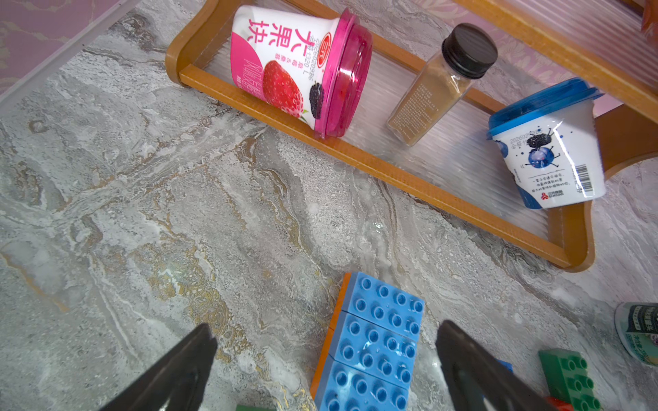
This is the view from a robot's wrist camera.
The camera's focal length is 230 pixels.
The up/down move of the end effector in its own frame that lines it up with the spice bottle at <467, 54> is 103 mm up.
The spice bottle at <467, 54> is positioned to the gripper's right.
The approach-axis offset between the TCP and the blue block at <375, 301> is 71 mm.
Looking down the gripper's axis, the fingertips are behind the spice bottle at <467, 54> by 145 mm.
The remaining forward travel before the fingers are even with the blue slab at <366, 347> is 48 mm.
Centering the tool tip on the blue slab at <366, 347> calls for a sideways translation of 31 mm to the right.
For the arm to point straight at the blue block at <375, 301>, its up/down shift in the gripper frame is 65 mm down.
